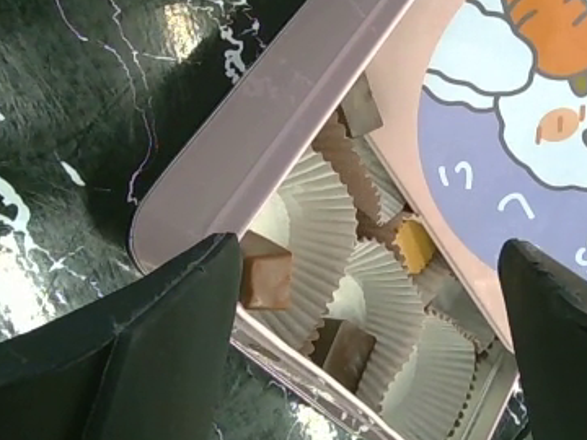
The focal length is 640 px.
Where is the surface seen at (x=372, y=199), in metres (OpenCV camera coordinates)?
(0.032, -0.008, 0.252)

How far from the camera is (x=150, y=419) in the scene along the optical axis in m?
0.100

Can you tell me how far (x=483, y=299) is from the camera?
281 millimetres

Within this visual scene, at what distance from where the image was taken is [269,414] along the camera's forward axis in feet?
0.918

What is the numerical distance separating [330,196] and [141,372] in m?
0.153

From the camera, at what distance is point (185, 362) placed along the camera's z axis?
116mm

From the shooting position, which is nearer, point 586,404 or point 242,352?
point 586,404

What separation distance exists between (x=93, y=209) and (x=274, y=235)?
0.066 m

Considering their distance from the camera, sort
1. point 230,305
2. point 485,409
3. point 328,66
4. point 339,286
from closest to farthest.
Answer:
point 230,305
point 328,66
point 339,286
point 485,409

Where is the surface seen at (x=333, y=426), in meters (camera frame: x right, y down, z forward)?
(0.020, 0.097, 0.306)

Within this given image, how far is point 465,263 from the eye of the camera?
0.899 ft

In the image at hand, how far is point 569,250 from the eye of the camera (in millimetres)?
259

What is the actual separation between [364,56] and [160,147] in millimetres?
78

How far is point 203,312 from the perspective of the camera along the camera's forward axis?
0.410 ft

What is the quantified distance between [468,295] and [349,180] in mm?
97

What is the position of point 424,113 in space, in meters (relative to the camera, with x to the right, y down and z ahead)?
(0.051, -0.042, 0.241)

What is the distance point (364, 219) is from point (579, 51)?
103mm

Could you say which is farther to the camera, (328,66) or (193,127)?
(193,127)

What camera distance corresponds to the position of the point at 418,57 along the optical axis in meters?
0.230

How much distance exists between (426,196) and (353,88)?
57mm

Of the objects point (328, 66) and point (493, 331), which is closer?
point (328, 66)

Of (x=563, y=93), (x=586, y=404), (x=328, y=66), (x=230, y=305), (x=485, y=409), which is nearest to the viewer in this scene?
(x=586, y=404)

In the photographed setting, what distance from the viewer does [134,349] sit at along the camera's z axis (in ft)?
0.303
